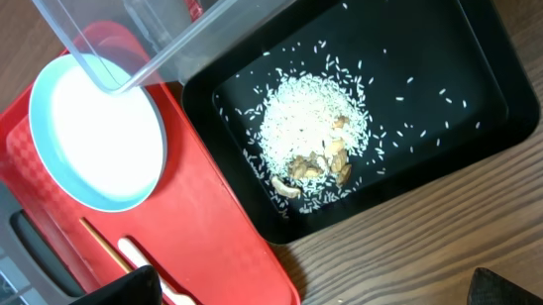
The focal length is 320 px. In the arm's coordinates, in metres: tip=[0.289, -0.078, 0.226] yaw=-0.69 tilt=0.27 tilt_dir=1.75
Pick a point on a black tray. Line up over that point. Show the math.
Black tray: pixel (437, 28)
Going straight down, the gripper lands at: (364, 142)
Offset right in the image ≈ 0.058 m
Offset up in the image ≈ 0.102 m
Image right, in the arm's axes = (cos(yaw), sin(yaw)) = (cos(-0.69), sin(-0.69)) = (0.771, -0.637)
Image up, in the arm's axes = (-sin(yaw), cos(yaw)) = (0.637, 0.771)
Move = offset right × image right + offset up × image up = 0.058 × (0.771, -0.637) + 0.102 × (0.637, 0.771) = (0.110, 0.042) m
Goal = tip + move = (0.289, -0.078) + (0.110, 0.042) = (0.399, -0.036) m
Length of the move = √(0.110² + 0.042²) = 0.118 m
Already lined up (within 0.02 m)? 0.118 ≥ 0.02, so no
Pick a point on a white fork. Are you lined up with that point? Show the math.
White fork: pixel (183, 302)
Going straight down, the gripper lands at: (364, 142)
Offset right in the image ≈ -0.227 m
Offset up in the image ≈ -0.228 m
Image right, in the arm's axes = (cos(yaw), sin(yaw)) = (cos(-0.69), sin(-0.69)) = (0.771, -0.637)
Image up, in the arm's axes = (-sin(yaw), cos(yaw)) = (0.637, 0.771)
Move = offset right × image right + offset up × image up = -0.227 × (0.771, -0.637) + (-0.228) × (0.637, 0.771) = (-0.320, -0.031) m
Goal = tip + move = (0.289, -0.078) + (-0.320, -0.031) = (-0.031, -0.109) m
Length of the move = √((-0.320)² + (-0.031)²) = 0.321 m
Lined up (within 0.02 m)? 0.321 ≥ 0.02, so no
